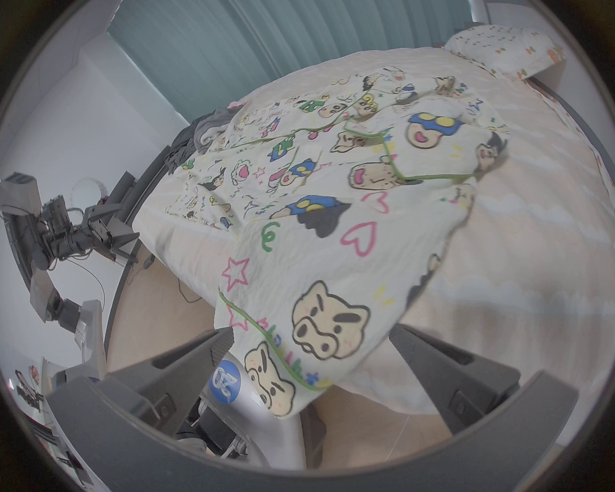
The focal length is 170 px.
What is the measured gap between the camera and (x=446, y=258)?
0.280 feet

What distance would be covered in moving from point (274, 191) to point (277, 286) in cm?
11.2

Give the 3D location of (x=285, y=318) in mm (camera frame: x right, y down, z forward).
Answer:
(-14, 48, 104)

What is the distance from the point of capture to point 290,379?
0.08 metres

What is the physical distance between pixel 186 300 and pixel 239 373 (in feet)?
2.52

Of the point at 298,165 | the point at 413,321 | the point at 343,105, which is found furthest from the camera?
the point at 343,105

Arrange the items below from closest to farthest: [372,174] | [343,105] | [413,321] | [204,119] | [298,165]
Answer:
[413,321], [372,174], [298,165], [343,105], [204,119]

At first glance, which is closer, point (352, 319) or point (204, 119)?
point (352, 319)

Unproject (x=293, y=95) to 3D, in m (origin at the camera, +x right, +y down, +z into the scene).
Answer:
(-0.044, -0.463, 0.397)

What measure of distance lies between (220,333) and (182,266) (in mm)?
209

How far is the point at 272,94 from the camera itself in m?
0.56

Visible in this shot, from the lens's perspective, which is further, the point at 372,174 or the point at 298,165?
the point at 298,165

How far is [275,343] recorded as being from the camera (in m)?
0.10

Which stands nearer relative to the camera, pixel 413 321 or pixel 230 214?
pixel 413 321

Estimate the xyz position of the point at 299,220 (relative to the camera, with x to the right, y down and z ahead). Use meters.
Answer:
(-0.006, -0.020, 0.123)

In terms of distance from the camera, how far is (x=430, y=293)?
8.3cm

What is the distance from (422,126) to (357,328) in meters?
0.16

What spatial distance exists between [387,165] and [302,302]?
124mm

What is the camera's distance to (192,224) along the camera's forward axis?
0.810 feet

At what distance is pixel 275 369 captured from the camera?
0.295 feet

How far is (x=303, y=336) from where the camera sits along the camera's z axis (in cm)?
9.4

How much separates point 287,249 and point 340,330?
0.07m

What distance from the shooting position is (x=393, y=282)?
0.09 meters
